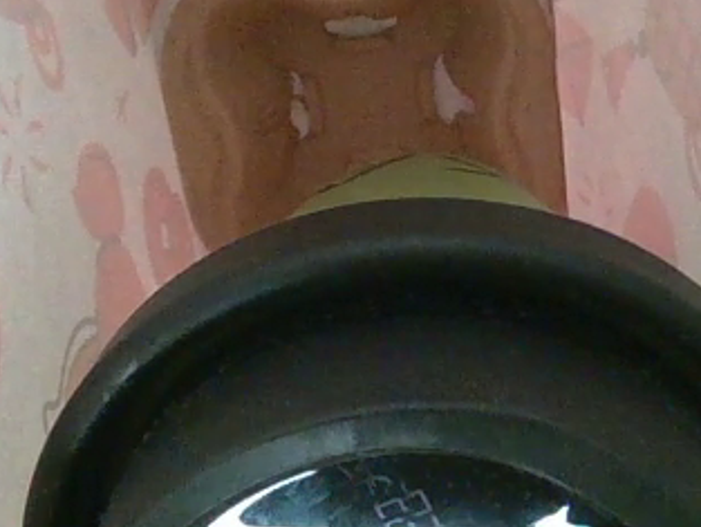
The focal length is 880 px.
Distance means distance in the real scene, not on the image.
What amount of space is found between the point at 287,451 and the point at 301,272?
1.6 cm

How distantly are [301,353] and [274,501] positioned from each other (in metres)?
0.012

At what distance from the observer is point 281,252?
0.080 metres

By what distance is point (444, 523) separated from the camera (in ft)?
0.242

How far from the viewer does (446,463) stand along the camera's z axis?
7.1 centimetres

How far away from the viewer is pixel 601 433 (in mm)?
68

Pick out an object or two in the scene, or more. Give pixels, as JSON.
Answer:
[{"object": "brown pulp carrier", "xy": [346, 12]}]

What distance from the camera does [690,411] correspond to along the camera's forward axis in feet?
0.256

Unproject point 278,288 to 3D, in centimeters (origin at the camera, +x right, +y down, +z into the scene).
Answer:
(-0.6, 0.2, 7.8)

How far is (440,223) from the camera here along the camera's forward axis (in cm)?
8.0

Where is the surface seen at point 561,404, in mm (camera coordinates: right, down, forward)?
(17, 11, 70)

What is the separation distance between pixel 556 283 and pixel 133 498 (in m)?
0.041

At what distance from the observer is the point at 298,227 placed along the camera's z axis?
8.2 centimetres

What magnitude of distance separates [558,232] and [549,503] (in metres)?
0.024

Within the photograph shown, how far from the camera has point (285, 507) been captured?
0.074 meters
